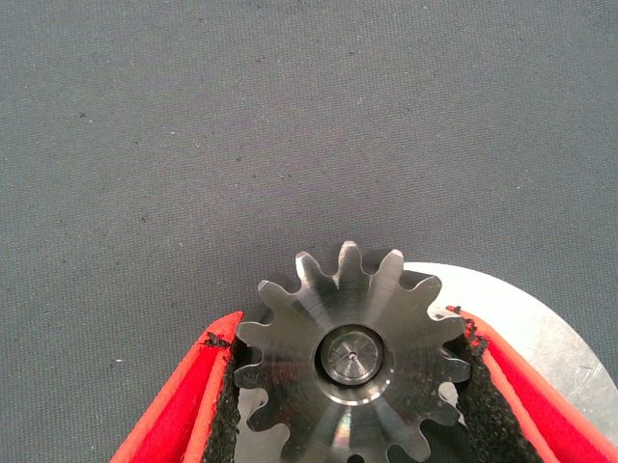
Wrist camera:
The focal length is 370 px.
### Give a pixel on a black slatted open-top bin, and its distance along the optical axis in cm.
Black slatted open-top bin not visible.

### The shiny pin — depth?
~7.6 cm.

